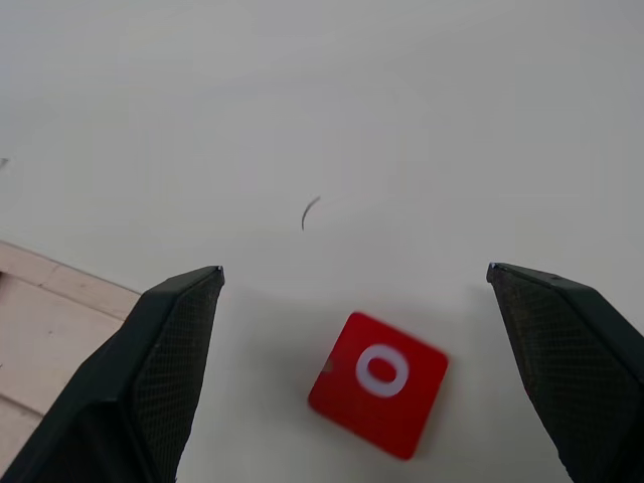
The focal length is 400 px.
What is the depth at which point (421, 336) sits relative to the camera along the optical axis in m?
0.118

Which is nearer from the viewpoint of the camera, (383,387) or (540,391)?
(540,391)

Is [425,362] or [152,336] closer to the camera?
[152,336]

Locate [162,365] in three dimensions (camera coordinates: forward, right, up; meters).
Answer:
(0.065, -0.025, -0.021)

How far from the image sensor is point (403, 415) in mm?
105

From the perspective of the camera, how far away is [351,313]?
0.123 meters

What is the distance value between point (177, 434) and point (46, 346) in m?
0.084

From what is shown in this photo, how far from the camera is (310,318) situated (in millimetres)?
122

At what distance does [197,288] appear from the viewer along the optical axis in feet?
0.275

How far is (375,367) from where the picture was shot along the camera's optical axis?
4.40 inches

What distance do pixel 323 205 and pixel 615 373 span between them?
0.108m

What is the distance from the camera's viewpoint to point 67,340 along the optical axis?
12.9 centimetres

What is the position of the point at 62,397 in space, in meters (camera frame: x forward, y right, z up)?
(0.058, -0.037, -0.023)

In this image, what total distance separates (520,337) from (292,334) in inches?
2.41

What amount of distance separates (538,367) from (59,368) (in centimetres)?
13.5

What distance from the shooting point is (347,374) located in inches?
4.37

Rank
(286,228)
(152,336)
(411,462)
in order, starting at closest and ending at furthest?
(152,336), (411,462), (286,228)

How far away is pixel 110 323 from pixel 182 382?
72 mm

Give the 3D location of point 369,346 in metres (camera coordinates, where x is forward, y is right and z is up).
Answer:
(0.115, 0.015, -0.030)

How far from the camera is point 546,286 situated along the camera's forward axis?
0.078m

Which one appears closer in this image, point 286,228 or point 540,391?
point 540,391

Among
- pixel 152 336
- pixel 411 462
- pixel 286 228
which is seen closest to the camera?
pixel 152 336
